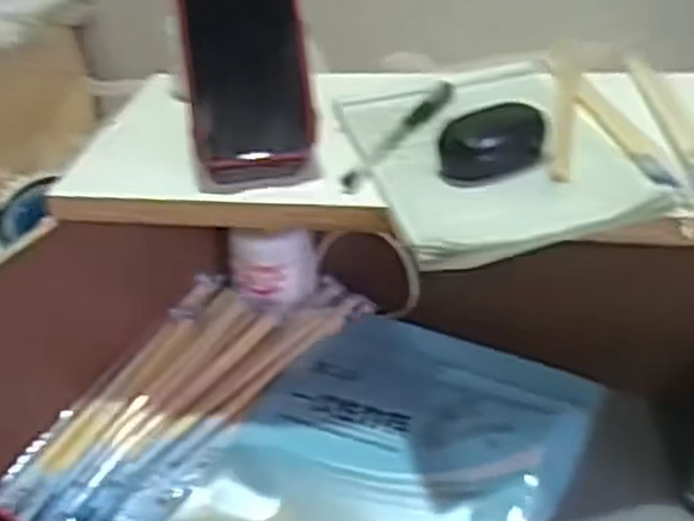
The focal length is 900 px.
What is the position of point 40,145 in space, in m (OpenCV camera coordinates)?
(-0.433, -0.163, 1.245)

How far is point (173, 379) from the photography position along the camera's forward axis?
0.650 meters

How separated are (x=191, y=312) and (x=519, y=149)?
0.936ft

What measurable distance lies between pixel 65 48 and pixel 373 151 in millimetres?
818

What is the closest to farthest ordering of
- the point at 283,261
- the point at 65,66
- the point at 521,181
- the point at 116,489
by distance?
the point at 521,181 → the point at 116,489 → the point at 283,261 → the point at 65,66

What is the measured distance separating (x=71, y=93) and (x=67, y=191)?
2.404 ft

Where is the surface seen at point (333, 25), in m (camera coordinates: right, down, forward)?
(-0.013, -0.225, 0.859)

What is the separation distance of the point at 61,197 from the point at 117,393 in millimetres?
148

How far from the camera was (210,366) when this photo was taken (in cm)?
66.1

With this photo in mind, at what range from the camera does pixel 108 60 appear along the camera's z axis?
1403 mm

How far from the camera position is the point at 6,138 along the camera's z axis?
1215 mm

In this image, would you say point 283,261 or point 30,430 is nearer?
point 30,430

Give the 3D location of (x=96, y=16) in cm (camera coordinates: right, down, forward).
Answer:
(-38.9, -38.0, 137.4)

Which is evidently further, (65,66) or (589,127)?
(65,66)

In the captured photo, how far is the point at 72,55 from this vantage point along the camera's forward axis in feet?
4.177

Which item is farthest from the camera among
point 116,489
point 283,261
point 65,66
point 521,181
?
point 65,66

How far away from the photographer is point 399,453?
1.916ft

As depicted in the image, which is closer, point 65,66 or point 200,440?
point 200,440

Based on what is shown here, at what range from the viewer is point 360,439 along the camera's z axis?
0.599 metres

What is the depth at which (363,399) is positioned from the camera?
24.63 inches

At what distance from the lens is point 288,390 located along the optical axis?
645 mm

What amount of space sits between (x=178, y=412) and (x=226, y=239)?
0.497 feet

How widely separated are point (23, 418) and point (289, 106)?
27.2cm
